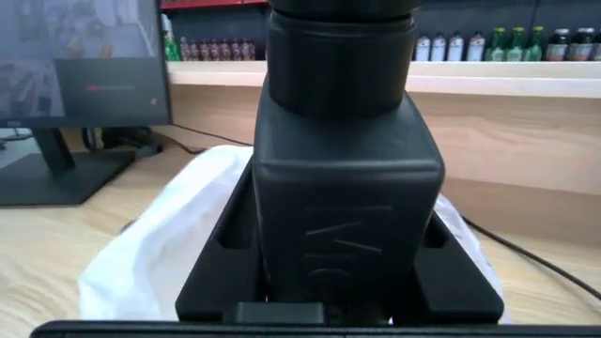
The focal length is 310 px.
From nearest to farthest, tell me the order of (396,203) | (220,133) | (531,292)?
(396,203) < (531,292) < (220,133)

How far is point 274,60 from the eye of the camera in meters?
0.06

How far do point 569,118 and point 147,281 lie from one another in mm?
527

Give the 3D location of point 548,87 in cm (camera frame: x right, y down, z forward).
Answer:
(26.1, -8.7, 31.8)

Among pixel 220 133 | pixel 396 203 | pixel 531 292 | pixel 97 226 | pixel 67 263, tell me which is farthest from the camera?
pixel 220 133

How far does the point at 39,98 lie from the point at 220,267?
1.863 feet

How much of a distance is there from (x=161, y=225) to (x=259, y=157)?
162 millimetres

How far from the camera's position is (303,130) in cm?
6.2

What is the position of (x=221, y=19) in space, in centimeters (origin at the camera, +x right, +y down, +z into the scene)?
(-50.0, -96.9, 194.2)

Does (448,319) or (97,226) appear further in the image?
(97,226)

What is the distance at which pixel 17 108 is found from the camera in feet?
1.56

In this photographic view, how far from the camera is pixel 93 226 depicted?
417 mm

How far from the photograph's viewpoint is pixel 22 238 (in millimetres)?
404

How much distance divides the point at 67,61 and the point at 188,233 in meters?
0.41

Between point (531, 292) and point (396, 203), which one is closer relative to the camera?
point (396, 203)

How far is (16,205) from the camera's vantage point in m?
0.47

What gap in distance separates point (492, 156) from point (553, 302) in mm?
240

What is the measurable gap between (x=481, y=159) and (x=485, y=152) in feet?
0.04

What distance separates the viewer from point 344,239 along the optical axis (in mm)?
64

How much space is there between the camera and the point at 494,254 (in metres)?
0.34

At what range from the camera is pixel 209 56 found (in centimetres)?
184.7

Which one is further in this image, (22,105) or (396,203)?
(22,105)

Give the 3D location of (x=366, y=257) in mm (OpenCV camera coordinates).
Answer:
(15, 19, 68)
